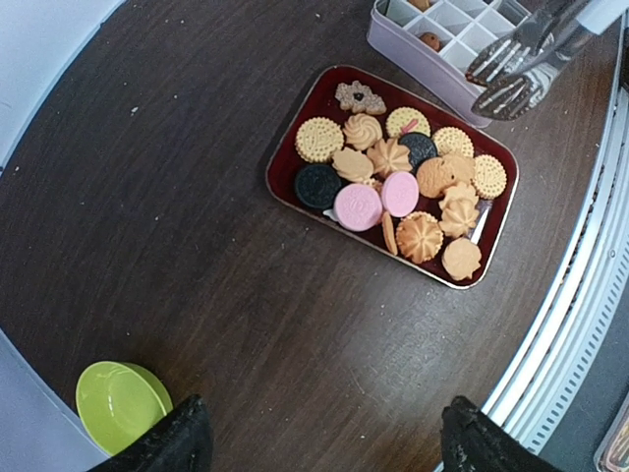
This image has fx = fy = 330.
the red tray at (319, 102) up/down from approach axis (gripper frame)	9.0 cm up
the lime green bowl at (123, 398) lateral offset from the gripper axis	22.1 cm left
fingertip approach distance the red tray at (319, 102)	29.7 cm
